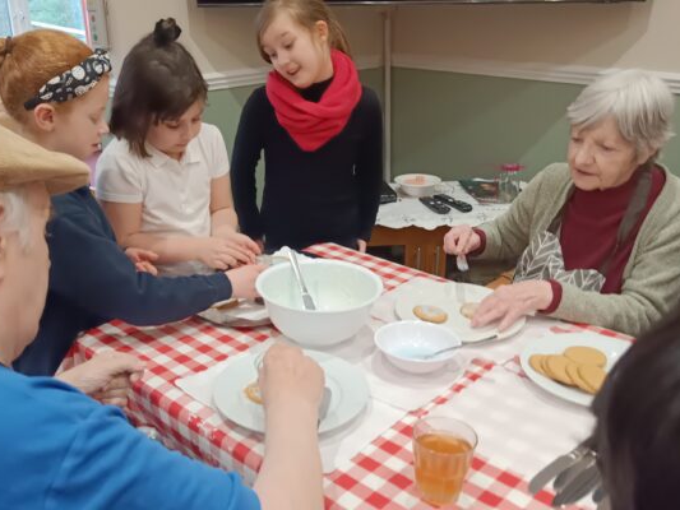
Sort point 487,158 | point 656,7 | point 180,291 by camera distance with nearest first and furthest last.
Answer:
point 180,291 < point 656,7 < point 487,158

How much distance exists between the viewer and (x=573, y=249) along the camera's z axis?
5.52 feet

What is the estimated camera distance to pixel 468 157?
365cm

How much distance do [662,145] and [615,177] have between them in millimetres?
126

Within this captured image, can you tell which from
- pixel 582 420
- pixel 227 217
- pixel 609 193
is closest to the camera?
pixel 582 420

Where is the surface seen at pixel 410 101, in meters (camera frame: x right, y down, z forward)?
(0.40, -0.89, 3.80)

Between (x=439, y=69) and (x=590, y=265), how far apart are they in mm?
2245

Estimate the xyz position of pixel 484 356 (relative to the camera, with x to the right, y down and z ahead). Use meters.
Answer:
(0.27, 0.19, 1.21)

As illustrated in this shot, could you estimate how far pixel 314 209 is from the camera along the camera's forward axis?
2.13 meters

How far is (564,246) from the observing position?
1.70m

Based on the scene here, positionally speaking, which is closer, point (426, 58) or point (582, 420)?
point (582, 420)

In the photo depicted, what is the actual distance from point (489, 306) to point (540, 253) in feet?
1.57

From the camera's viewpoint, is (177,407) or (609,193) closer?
(177,407)

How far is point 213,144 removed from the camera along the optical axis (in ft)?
6.07

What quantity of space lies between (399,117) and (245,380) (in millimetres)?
3005

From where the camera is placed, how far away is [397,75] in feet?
12.5

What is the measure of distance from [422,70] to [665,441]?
3.52m

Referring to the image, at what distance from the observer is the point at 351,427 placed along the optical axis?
1.01 m

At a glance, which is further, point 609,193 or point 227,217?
point 227,217

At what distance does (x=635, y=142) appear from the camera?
1504 millimetres

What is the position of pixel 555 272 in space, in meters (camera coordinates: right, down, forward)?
(0.55, 0.04, 1.66)

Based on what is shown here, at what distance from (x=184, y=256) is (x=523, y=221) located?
92 cm

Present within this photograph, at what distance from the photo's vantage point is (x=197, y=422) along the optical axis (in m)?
1.03
